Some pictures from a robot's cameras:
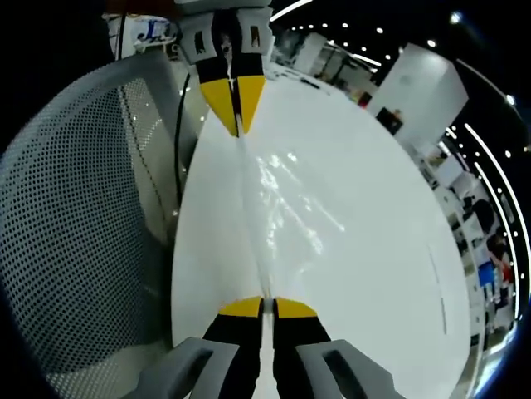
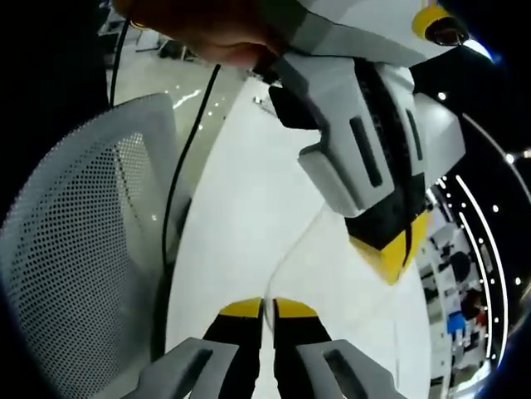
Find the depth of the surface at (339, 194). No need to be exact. 0.06 meters
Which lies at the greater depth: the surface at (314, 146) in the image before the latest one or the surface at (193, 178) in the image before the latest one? The surface at (314, 146) in the image before the latest one
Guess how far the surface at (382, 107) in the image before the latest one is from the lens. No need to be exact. 1.79 meters
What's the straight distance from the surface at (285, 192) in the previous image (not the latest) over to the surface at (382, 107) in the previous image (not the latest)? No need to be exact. 2.71 meters
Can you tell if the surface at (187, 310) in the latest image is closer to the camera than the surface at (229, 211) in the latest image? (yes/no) Yes
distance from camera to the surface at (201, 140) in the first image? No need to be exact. 0.25 meters
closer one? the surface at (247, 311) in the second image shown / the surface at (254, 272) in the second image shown The surface at (247, 311) in the second image shown
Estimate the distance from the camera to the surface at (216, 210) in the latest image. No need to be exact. 0.27 meters
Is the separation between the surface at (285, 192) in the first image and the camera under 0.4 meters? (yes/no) Yes
